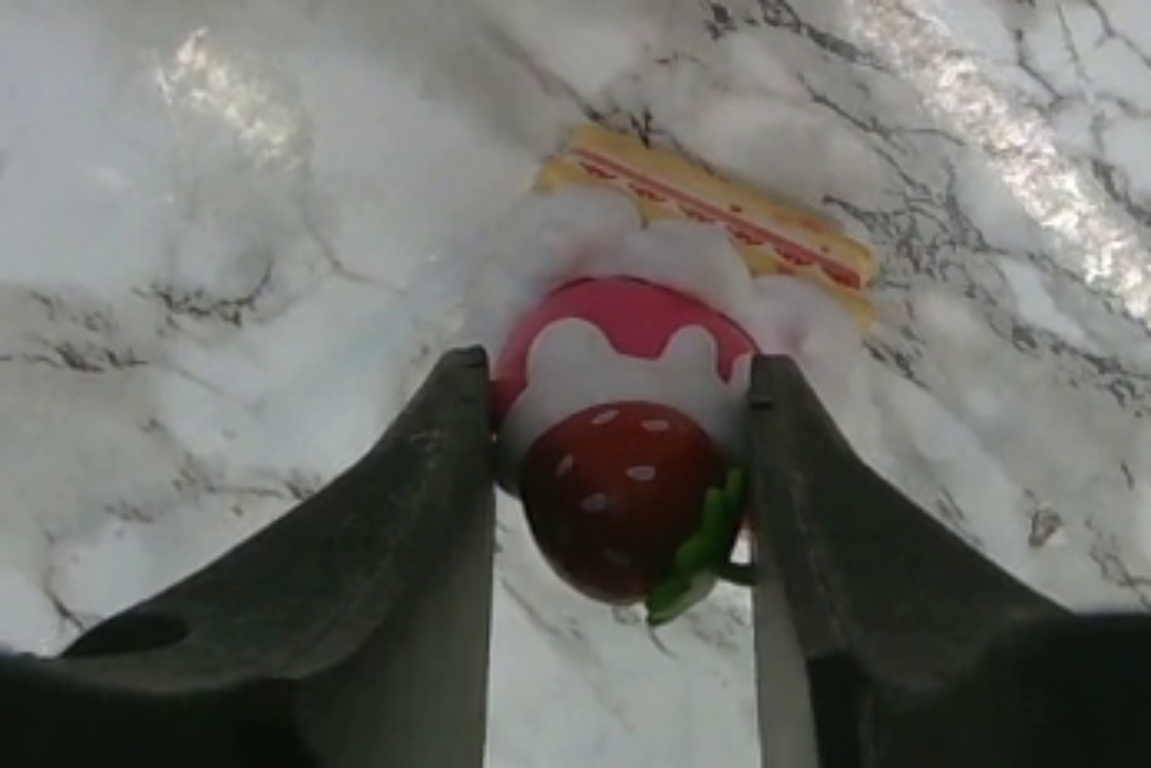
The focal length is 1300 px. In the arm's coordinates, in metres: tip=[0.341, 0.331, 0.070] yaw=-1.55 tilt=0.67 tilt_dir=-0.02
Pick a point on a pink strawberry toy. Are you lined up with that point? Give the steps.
Pink strawberry toy: at (626, 451)
Going straight down, the gripper lands at: (630, 380)
Error right in the image ≈ 0.000 m
Error up in the image ≈ 0.000 m
Image right, in the arm's axes = (cos(yaw), sin(yaw)) = (cos(-1.55), sin(-1.55)) = (0.021, -1.000)
Image up, in the arm's axes = (-sin(yaw), cos(yaw)) = (1.000, 0.021)
Move = error right × image right + error up × image up = 0.000 × (0.021, -1.000) + 0.000 × (1.000, 0.021) = (0.000, 0.000) m
Goal = tip + move = (0.341, 0.331) + (0.000, 0.000) = (0.341, 0.331) m
Length of the move = √(0.000² + 0.000²) = 0.000 m
Lined up (within 0.02 m)? 0.000 < 0.02, so yes
